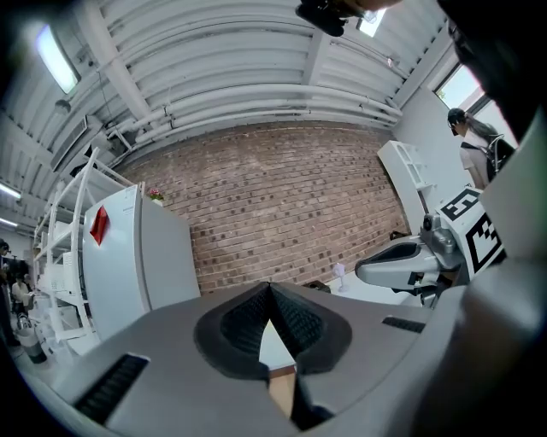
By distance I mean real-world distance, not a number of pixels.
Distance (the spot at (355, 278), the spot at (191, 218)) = 141.6cm
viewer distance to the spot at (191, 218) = 100.1cm
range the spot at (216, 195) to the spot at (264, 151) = 64.7cm
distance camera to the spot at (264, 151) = 122.7cm
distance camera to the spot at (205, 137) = 122.1cm
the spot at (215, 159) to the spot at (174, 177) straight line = 45.3cm
